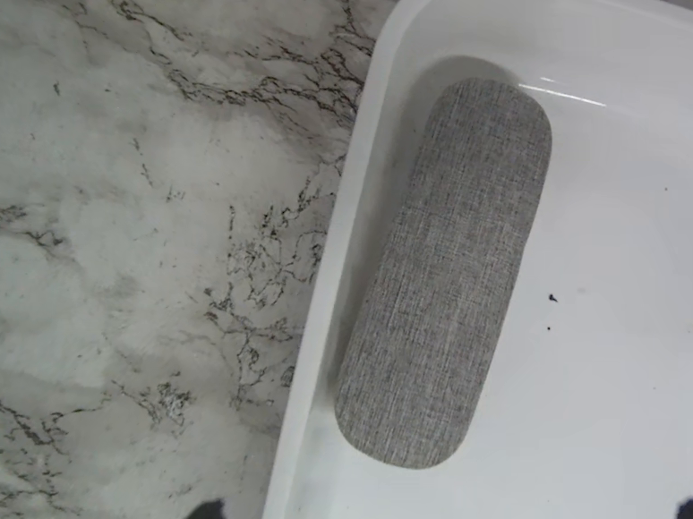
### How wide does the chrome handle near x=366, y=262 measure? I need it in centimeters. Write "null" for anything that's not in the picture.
null

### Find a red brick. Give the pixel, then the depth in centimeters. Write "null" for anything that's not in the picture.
null

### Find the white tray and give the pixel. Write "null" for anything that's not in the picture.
x=677, y=343

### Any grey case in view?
yes

